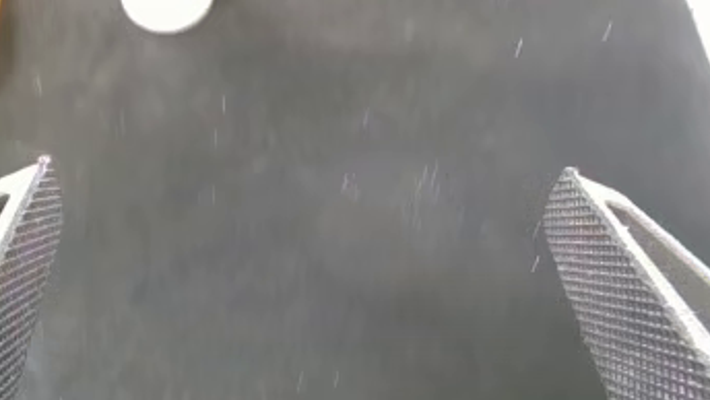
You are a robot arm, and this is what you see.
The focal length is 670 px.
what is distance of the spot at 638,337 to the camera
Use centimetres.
10.3 centimetres
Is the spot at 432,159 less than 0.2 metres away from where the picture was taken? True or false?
False
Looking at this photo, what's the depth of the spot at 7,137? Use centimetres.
30.5 centimetres
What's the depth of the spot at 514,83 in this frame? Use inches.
14.5 inches
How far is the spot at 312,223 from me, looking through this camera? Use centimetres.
30.8 centimetres
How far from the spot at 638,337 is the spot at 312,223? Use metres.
0.214 metres
